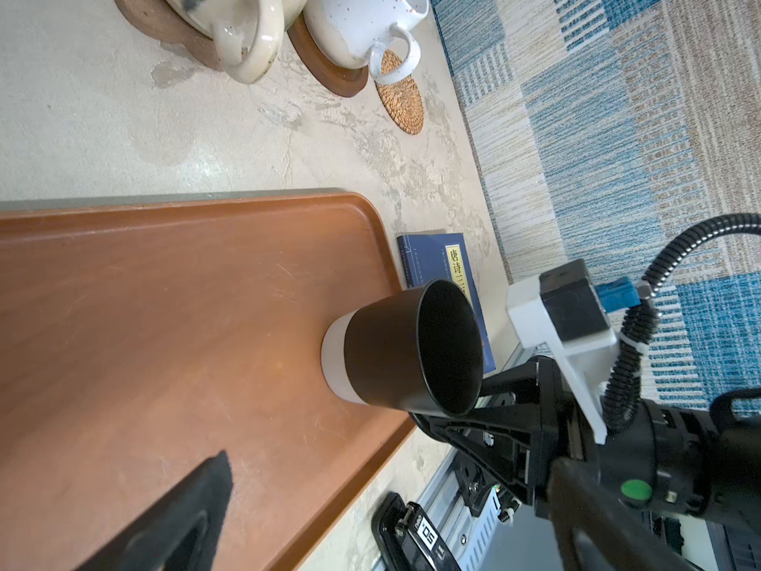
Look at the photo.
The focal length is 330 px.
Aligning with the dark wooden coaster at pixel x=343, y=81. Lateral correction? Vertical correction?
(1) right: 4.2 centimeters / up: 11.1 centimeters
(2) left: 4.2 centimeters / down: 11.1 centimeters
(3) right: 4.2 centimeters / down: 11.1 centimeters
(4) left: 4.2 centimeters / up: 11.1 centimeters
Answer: (4)
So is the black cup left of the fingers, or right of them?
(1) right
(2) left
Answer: (1)
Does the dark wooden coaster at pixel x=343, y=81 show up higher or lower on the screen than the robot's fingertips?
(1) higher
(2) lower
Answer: (1)
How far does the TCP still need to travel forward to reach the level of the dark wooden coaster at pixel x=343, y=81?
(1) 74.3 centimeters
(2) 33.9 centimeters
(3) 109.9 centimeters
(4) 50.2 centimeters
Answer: (2)
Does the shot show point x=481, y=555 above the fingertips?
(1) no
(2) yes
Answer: (1)
